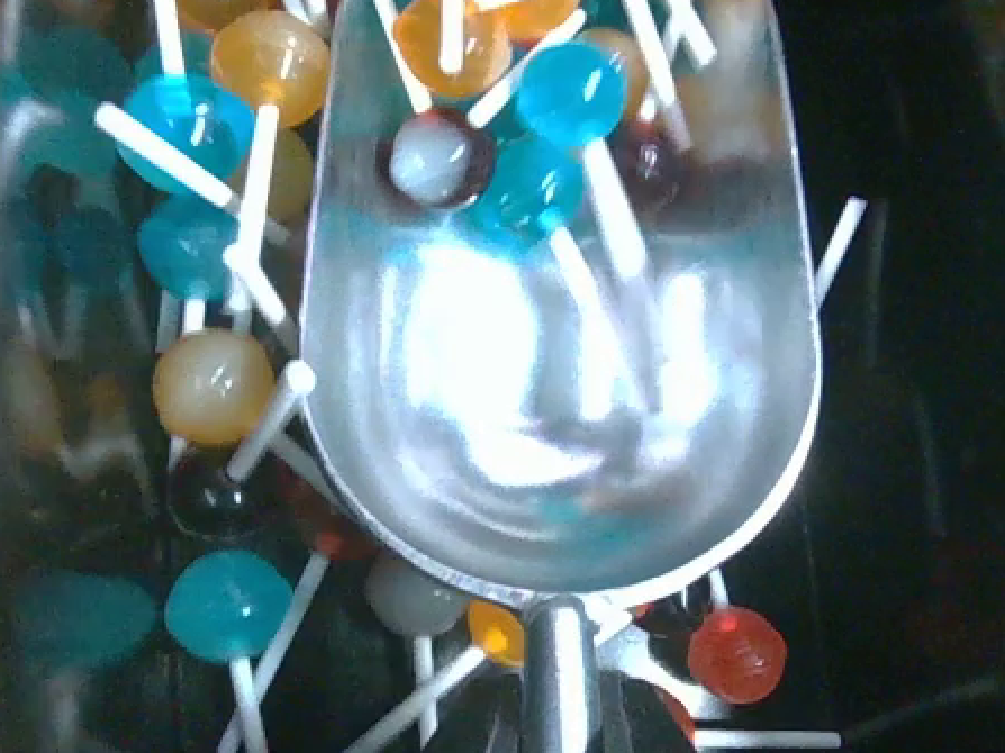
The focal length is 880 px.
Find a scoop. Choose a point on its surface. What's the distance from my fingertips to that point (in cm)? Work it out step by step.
Where the fingertips would meet: at (562, 737), depth: about 9.5 cm
Scoop: at (477, 428), depth: about 11.2 cm
Forward = object depth - fingertip depth = 11.2 - 9.5 = 1.7 cm
Right of the fingertips: about -1.1 cm
Down from the fingertips: about -3.3 cm
Distance = sqrt(forward^2 + right^2 + down^2) = sqrt(1.7^2 + (-1.1)^2 + (-3.3)^2) = 3.9 cm
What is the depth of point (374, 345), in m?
0.11
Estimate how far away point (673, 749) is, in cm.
7.4
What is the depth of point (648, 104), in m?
0.12
